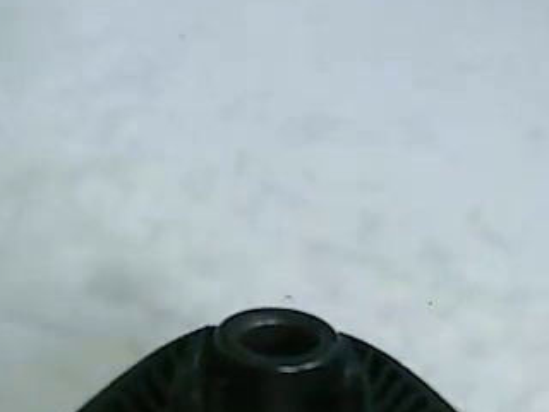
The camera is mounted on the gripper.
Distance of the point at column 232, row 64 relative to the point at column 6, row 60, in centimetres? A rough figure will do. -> Approx. 8 centimetres.
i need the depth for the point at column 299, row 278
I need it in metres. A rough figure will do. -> Approx. 0.24 metres.
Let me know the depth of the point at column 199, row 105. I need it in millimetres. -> Approx. 285 millimetres.
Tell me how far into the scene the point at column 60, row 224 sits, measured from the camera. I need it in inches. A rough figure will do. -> Approx. 9 inches.
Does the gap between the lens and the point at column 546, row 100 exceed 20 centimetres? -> Yes.
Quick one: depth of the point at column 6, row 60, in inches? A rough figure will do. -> Approx. 11 inches.
